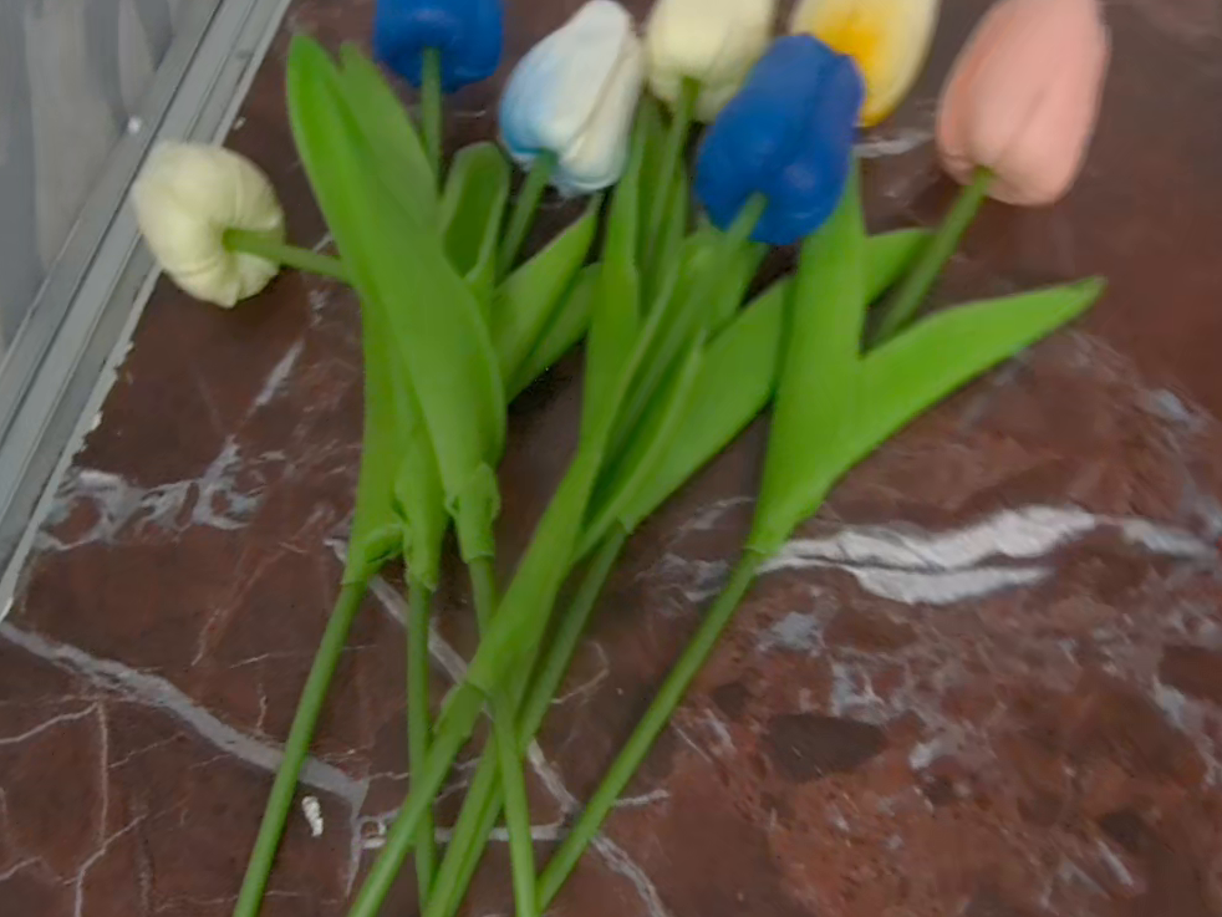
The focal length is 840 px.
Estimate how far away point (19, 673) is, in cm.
21.5
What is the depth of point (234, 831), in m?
0.201
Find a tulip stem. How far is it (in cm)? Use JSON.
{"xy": [945, 235], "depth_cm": 21.1}
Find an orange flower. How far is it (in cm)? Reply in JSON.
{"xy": [1019, 96], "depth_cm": 20.0}
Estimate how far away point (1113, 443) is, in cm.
21.0
